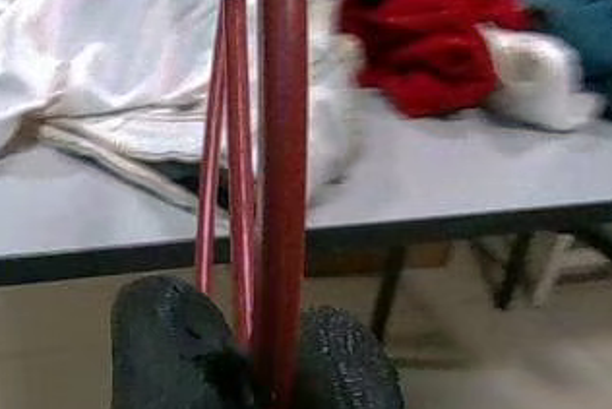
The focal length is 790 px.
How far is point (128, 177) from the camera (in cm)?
41.5
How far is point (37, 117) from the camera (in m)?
0.455
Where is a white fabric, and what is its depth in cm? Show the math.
Position in the image: (543, 94)
Endpoints: (534, 125), (545, 35)
Apparent size = √((545 - 534)² + (125 - 35)²) = 91 px
True size ≈ 5.8 cm
Depth = focal length · true size / apparent size = 790 · 5.8 / 91 = 50.4 cm
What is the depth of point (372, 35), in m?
0.560
